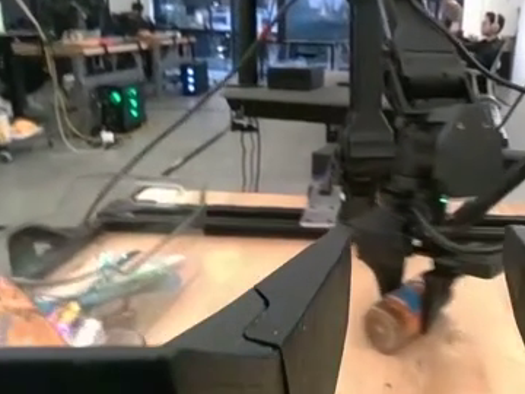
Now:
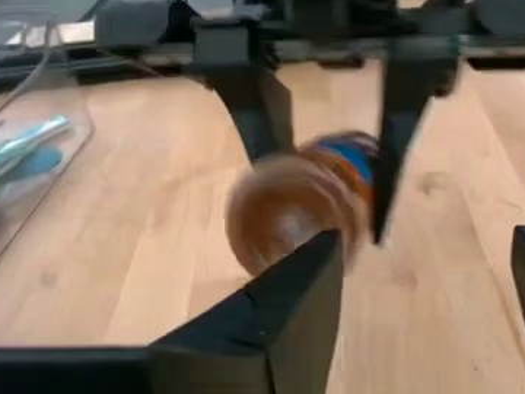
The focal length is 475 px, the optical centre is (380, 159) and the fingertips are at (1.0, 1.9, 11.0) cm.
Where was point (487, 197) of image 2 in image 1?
[498, 353]
